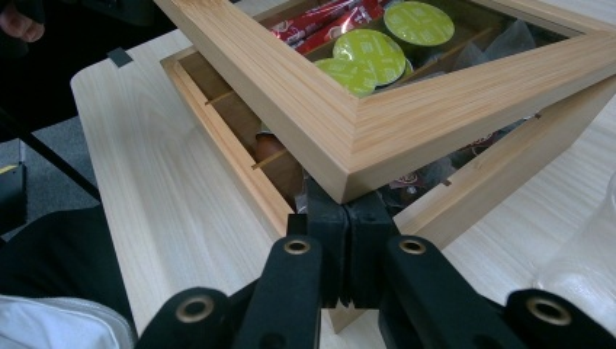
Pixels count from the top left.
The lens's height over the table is 21 cm.
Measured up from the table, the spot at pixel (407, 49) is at 7 cm.
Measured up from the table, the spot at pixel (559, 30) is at 8 cm.
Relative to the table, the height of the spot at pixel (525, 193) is 0 cm.
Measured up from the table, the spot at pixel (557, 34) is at 8 cm.
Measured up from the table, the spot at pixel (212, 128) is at 7 cm.
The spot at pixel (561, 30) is 8 cm above the table.
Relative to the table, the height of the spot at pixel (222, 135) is 7 cm.
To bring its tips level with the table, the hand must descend 11 cm.
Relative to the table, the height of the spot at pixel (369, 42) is 7 cm.
